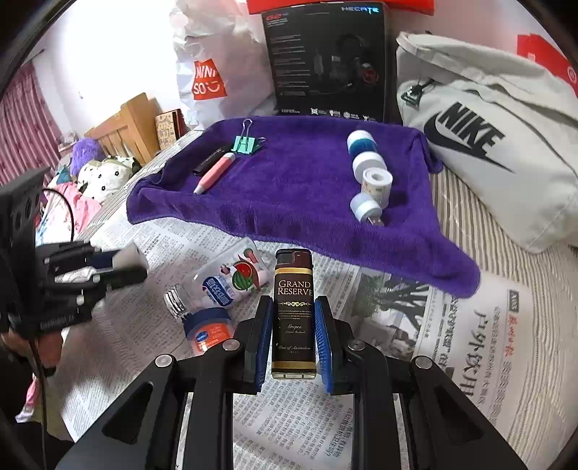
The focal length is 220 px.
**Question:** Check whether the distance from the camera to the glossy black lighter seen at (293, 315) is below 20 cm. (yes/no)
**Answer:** yes

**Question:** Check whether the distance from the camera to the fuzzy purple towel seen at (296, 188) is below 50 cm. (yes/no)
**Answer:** yes

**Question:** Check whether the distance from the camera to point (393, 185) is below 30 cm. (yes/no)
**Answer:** yes

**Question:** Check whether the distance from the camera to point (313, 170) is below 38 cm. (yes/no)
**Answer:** yes

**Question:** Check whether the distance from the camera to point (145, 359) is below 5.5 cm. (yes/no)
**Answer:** no

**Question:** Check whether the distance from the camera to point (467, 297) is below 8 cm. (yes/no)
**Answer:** no

